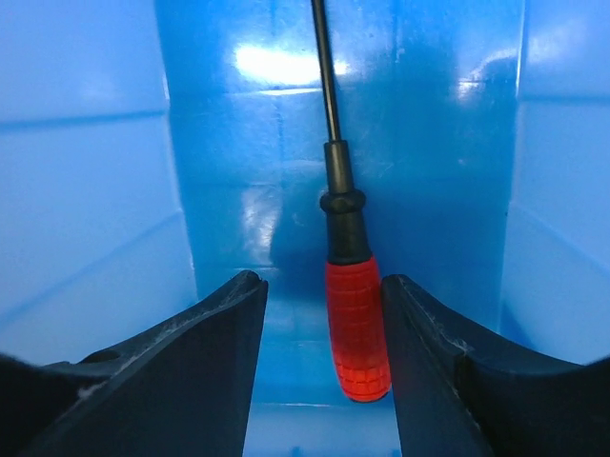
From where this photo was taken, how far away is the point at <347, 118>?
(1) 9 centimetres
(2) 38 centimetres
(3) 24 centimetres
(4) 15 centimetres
(4) 15 centimetres
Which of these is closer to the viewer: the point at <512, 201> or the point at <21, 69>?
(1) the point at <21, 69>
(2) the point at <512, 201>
(1) the point at <21, 69>
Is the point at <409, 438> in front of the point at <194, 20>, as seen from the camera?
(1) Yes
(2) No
(1) Yes
